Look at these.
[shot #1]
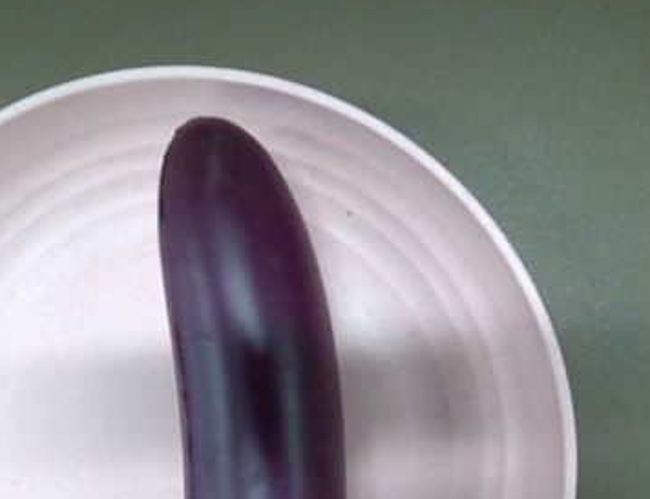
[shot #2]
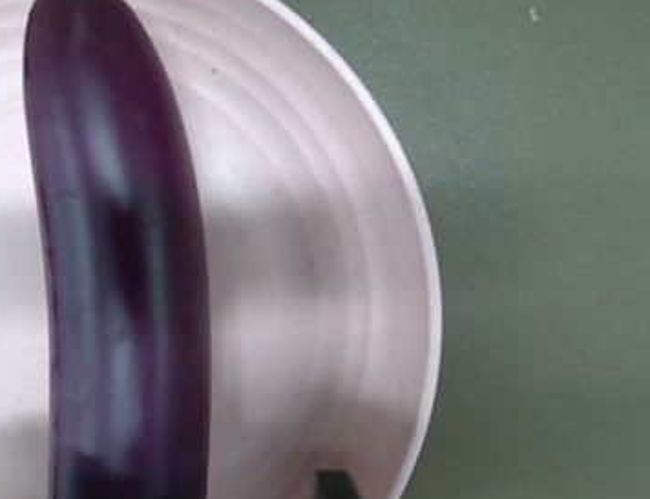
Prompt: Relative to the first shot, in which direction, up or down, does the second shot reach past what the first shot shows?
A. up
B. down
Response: B.

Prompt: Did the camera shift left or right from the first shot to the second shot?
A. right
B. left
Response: A.

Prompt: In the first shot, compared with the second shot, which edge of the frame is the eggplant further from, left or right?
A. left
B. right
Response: A.

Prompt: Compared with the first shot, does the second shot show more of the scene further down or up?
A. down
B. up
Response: A.

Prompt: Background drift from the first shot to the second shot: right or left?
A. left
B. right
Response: A.

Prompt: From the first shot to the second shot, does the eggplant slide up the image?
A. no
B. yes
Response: B.

